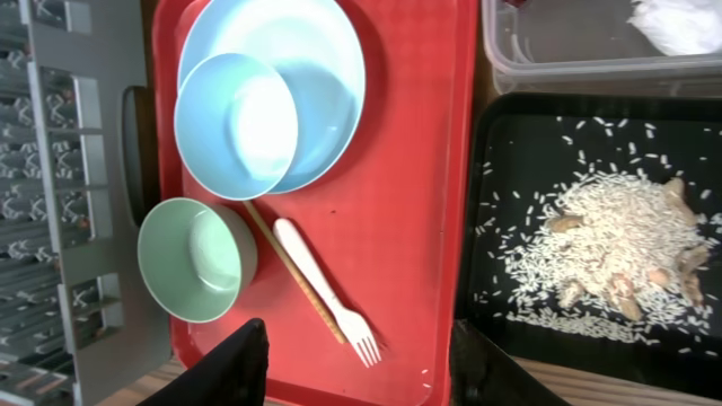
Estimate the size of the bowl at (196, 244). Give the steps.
Actual span ≈ 11.3 cm
Edges: (181, 320), (208, 205)
Apparent span = sqrt((208 - 181)^2 + (320 - 205)^2) = 118 px
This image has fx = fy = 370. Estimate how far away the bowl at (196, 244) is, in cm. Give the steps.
Distance from the camera = focal length * actual span / apparent span = 370 * 11.3 / 118 = 35.4 cm
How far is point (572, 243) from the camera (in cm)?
27.3
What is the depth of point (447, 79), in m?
0.289
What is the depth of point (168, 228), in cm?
36.4
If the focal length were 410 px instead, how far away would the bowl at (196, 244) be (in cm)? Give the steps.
Distance from the camera = focal length * actual span / apparent span = 410 * 11.3 / 118 = 39.3 cm
